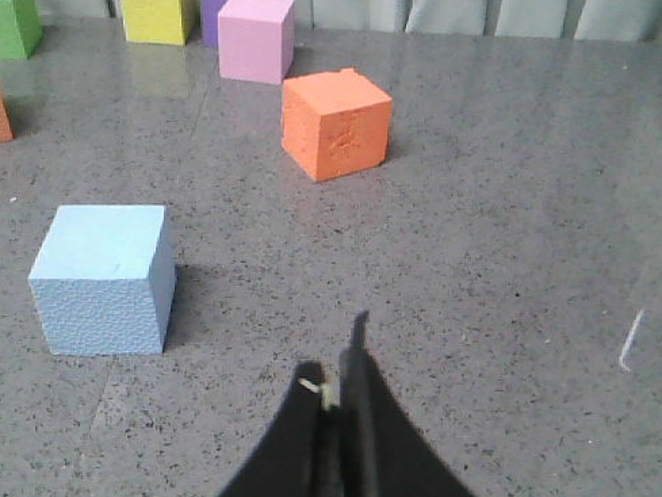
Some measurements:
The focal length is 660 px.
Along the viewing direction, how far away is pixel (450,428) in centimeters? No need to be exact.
35
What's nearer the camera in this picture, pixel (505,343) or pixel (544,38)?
pixel (505,343)
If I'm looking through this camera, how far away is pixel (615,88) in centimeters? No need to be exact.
65
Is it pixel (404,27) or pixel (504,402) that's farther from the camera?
pixel (404,27)
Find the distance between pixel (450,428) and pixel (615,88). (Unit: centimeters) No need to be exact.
45
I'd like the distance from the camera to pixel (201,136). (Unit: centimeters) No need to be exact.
55
